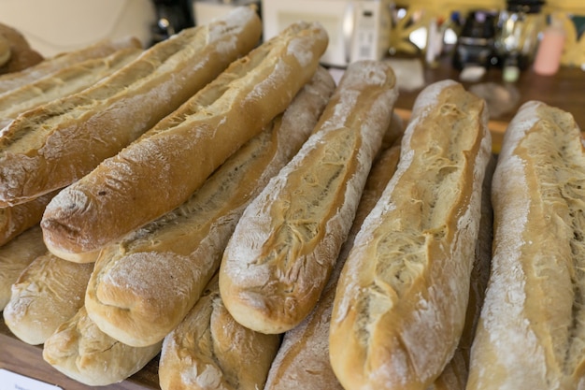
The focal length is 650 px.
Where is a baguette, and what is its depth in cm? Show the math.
Location: (184, 146)
Edge pixels: (49, 250), (324, 34)
Span in the image = √((324 − 49)² + (250 − 34)²) = 350 px
Physical span ≈ 39.0 cm
Depth = focal length × physical span ÷ span in the image = 650 × 39.0 ÷ 350 = 72.4 cm
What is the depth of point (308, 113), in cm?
84.9
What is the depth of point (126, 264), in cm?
67.8
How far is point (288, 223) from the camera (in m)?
0.696
